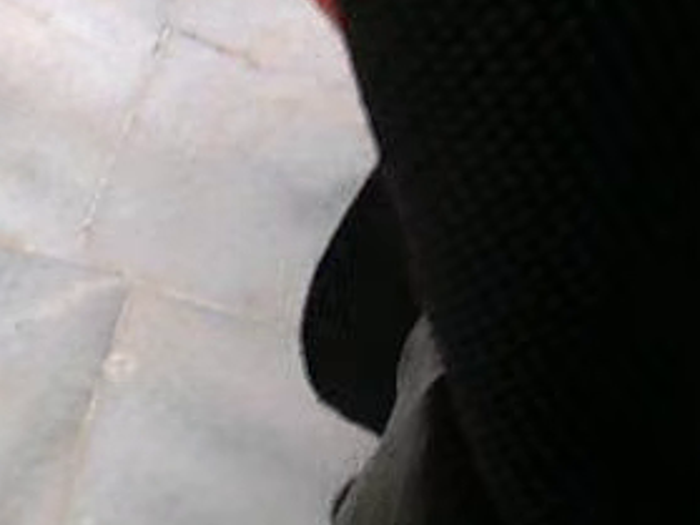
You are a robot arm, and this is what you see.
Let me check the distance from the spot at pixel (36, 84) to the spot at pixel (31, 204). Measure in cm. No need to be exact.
roughly 9 cm
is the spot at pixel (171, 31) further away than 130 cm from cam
no
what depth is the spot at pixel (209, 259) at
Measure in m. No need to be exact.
Maybe 0.74 m.
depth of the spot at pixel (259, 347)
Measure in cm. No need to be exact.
The camera is 72 cm from the spot at pixel (259, 347).
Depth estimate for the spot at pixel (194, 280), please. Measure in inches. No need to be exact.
The depth is 29 in.
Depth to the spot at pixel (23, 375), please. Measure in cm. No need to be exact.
The spot at pixel (23, 375) sits about 73 cm away.
